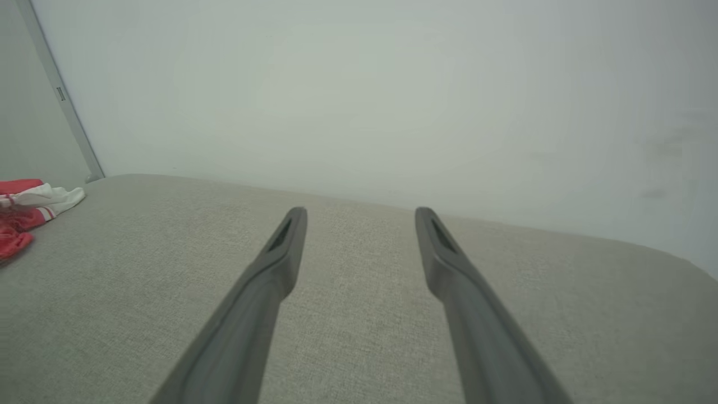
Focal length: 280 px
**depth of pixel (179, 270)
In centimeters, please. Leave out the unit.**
31

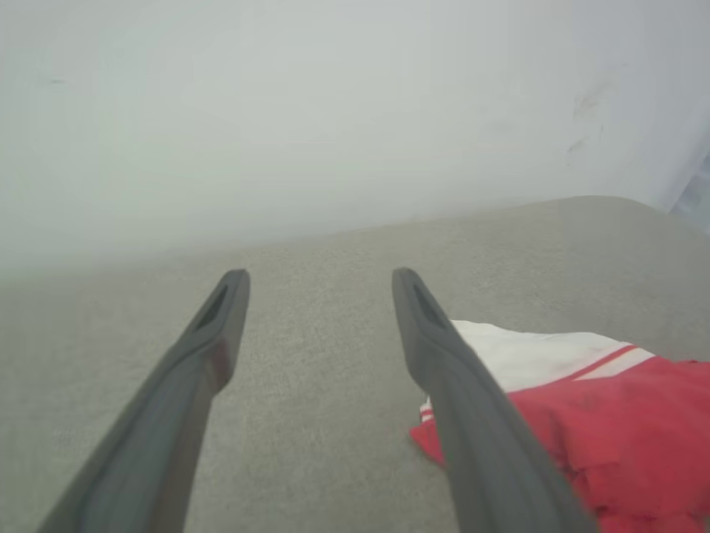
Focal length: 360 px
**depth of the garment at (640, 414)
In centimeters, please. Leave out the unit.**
20

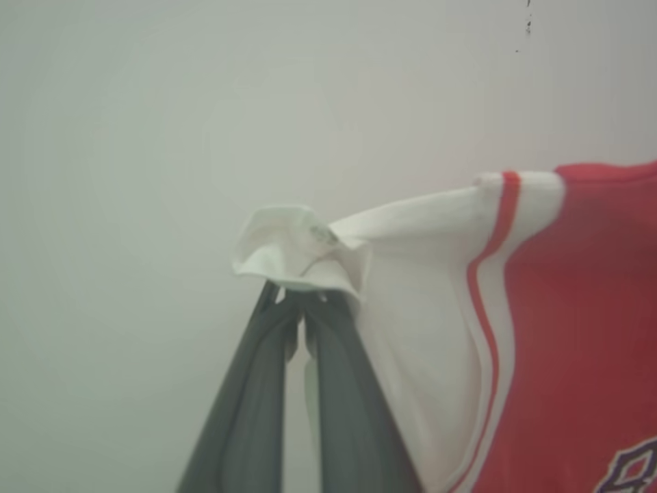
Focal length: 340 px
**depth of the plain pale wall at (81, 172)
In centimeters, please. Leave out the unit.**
28

